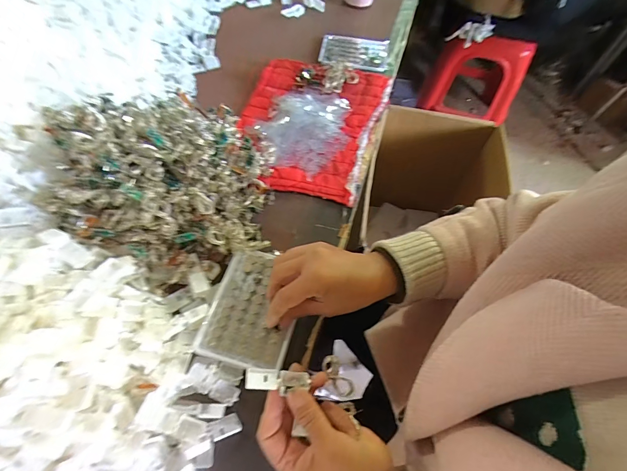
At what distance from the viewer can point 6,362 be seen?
9.84 inches

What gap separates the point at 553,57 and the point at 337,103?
1.74m

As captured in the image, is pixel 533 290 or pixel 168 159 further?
pixel 168 159

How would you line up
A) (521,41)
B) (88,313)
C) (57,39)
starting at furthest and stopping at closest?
(521,41) → (57,39) → (88,313)

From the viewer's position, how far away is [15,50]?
44.8cm

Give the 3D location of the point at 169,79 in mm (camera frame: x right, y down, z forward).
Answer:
(-256, -279, 590)

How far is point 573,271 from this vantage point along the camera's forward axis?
227mm

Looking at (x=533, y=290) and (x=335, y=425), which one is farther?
(x=335, y=425)

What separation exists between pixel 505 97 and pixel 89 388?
5.137 feet

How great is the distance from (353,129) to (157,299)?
1.261 feet

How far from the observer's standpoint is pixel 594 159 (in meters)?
1.50

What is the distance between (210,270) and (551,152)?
1.72 meters

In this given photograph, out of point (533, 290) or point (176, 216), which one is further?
point (176, 216)

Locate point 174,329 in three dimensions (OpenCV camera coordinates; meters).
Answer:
(-0.149, 0.101, 0.355)

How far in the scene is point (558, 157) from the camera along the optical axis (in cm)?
151.3

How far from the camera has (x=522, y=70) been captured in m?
1.23

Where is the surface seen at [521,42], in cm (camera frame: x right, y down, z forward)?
(73.4, -68.0, 116.7)

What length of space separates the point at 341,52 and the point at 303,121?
212mm

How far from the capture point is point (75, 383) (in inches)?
11.19

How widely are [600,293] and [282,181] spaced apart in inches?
14.75

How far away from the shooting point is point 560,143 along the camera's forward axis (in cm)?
158.3

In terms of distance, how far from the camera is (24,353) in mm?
261

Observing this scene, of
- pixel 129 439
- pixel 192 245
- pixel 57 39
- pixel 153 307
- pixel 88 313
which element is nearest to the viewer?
pixel 129 439
